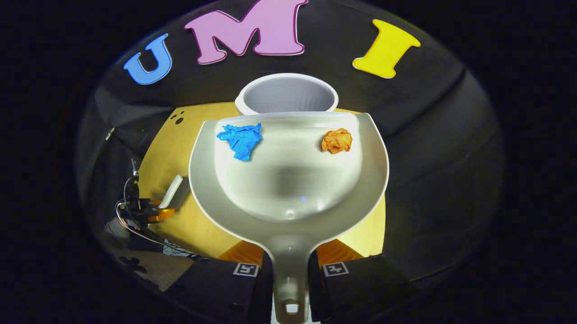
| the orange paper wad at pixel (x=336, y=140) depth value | 15.2 cm |
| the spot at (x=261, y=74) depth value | 41.5 cm |
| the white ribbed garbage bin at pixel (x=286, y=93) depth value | 40.5 cm |
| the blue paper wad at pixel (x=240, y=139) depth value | 15.9 cm |
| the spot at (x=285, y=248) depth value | 9.3 cm |
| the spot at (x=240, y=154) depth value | 15.8 cm |
